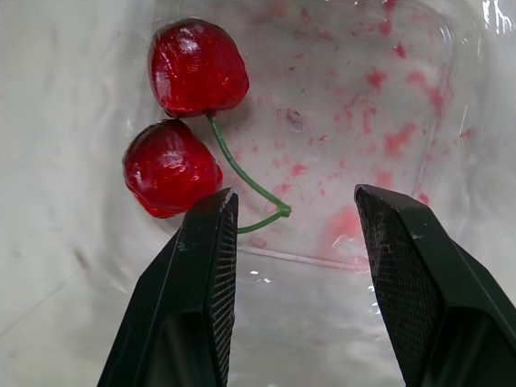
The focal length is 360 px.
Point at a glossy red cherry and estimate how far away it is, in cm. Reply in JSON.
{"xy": [198, 77], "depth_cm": 10.2}
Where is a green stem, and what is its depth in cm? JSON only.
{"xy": [283, 209], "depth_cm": 12.9}
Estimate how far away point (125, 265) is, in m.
0.126
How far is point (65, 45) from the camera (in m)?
0.117
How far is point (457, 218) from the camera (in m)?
0.131
